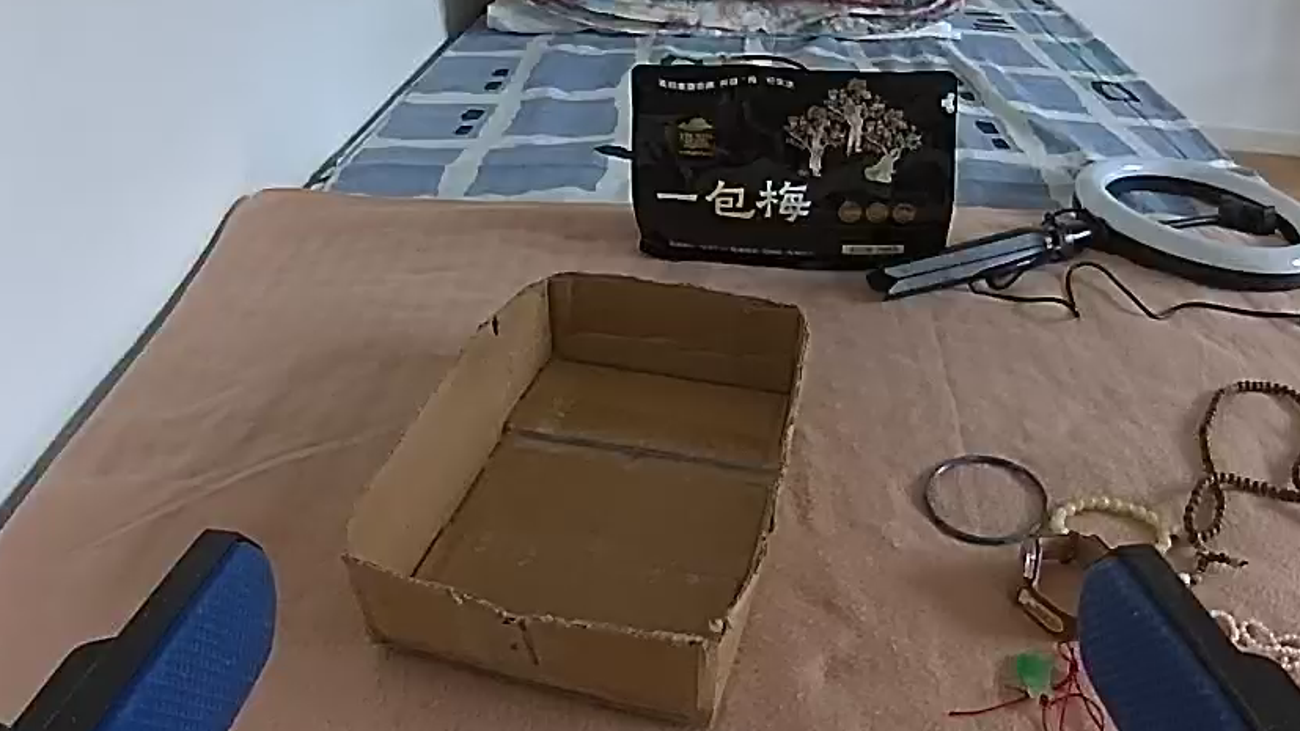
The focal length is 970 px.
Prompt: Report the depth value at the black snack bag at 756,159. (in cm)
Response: around 69.1 cm

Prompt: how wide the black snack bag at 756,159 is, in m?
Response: around 0.146 m

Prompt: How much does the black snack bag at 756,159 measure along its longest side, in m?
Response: around 0.232 m

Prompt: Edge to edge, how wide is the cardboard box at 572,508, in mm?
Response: around 186 mm

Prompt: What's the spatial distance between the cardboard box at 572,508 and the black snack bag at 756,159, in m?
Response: around 0.309 m

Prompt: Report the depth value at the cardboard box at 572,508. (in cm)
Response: around 48.6 cm

